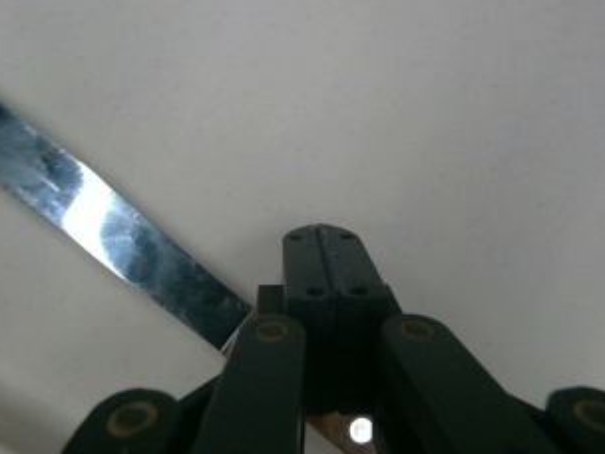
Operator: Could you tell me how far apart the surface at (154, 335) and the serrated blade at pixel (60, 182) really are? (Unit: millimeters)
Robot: Close to 45 millimeters.
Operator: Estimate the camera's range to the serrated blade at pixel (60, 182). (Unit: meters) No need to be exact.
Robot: Roughly 0.11 meters from the viewpoint.
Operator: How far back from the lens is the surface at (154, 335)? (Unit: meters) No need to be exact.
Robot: Looks like 0.11 meters.
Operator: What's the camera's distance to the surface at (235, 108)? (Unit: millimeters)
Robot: Approximately 115 millimeters.
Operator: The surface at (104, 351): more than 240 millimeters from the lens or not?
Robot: No
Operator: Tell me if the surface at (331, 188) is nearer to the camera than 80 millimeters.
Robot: No
